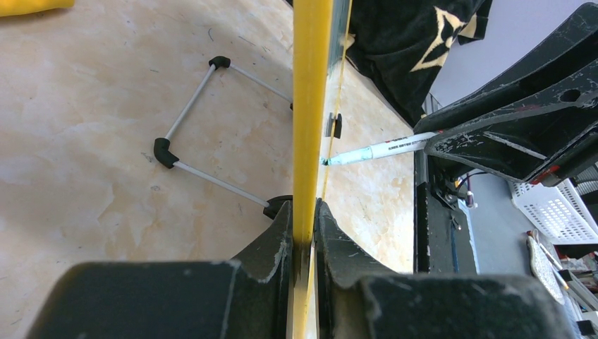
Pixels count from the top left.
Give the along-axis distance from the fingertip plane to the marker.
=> About 0.059m.
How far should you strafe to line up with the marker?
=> 0.069m to the right.
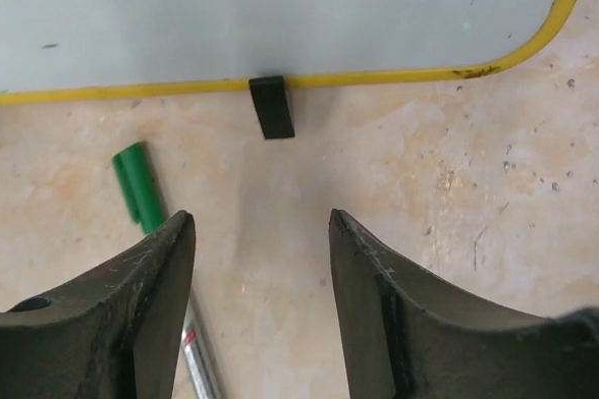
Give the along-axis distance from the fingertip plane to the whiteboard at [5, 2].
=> About 0.052m.
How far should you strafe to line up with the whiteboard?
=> 0.085m to the left.
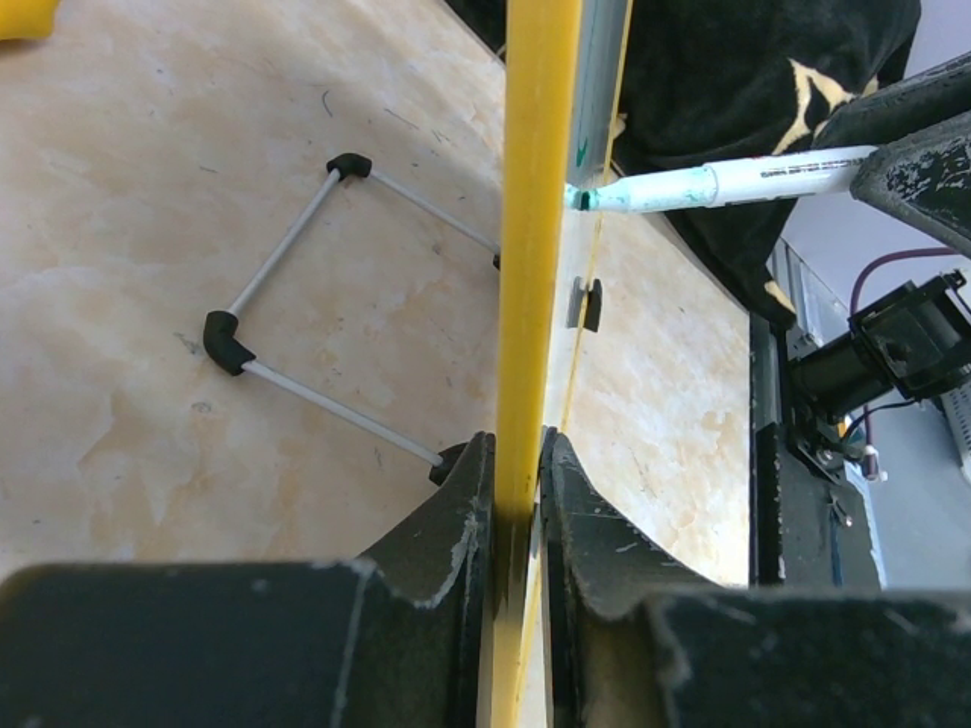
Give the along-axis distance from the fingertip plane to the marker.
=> About 0.048m.
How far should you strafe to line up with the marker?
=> 0.066m to the right.
